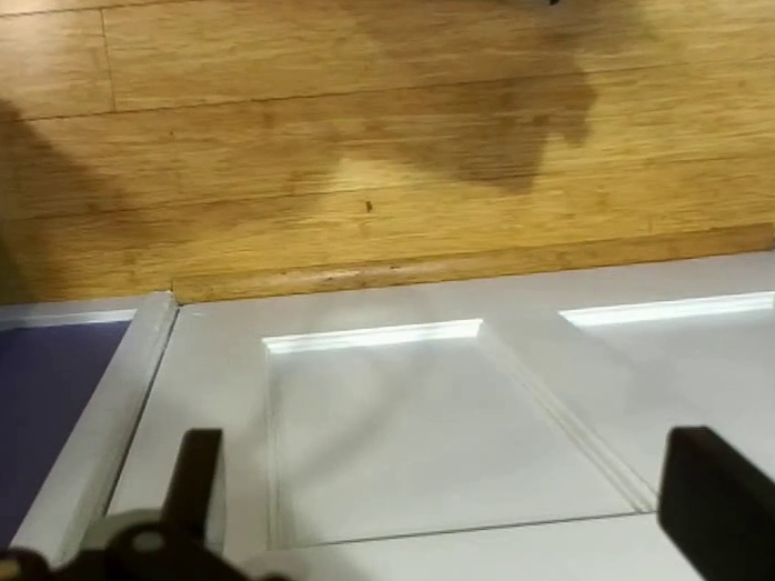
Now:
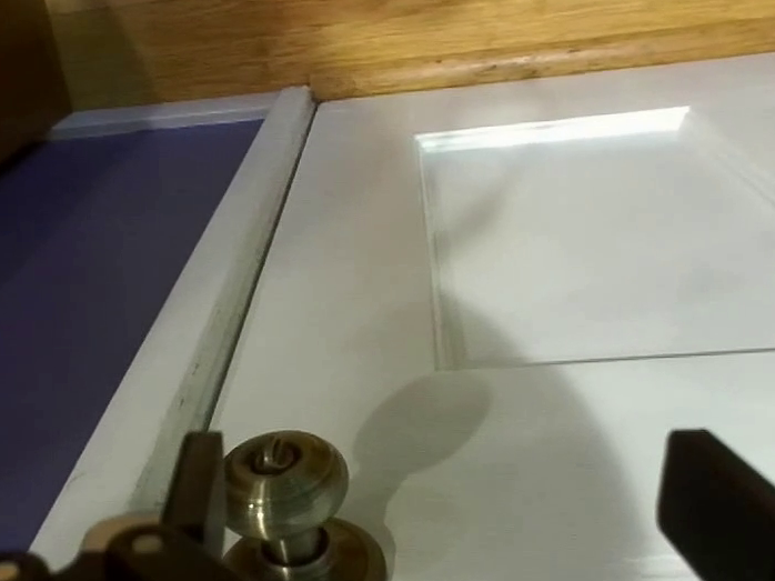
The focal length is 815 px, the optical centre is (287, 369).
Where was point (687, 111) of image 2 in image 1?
[481, 322]
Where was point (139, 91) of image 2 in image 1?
[15, 293]
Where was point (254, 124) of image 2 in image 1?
[123, 324]
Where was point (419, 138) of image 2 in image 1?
[265, 340]
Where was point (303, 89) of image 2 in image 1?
[167, 293]
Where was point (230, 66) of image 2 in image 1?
[100, 272]
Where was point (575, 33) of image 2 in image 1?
[395, 253]
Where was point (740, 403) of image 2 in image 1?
[497, 568]
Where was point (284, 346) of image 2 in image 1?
hidden
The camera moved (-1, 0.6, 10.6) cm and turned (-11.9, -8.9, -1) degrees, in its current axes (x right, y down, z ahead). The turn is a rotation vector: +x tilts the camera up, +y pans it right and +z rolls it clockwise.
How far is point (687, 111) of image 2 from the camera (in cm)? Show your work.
Same point in image 1: (481, 322)
Lens distortion: small
With the camera's turn undone = (481, 322) rotated by (11.9, 8.9, 1) degrees = (634, 145)
Shift in x = 634 − 687 = -53 px
Pixels from centre = 634 − 287 = 347 px
Depth = (focal length × move right − pixels from centre × move ahead) ÷ shift = (815 × (-1) − 347 × 10.6) ÷ (-53) = (-815 − 3678.2) ÷ (-53) = -4493.2 ÷ (-53) = 84.8 cm
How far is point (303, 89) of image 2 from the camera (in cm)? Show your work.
Same point in image 1: (167, 293)
Lens distortion: small
With the camera's turn undone = (167, 293) rotated by (11.9, 8.9, 1) degrees = (295, 117)
Shift in y = 117 − 89 = 28 px
Pixels from centre = 117 − 369 = -252 px
Depth = (focal length × move down − pixels from centre × move ahead) ÷ shift = (815 × 0.6 − (-252) × 10.6) ÷ 28 = (489 − (-2671.2)) ÷ 28 = 3160.2 ÷ 28 = 112.9 cm
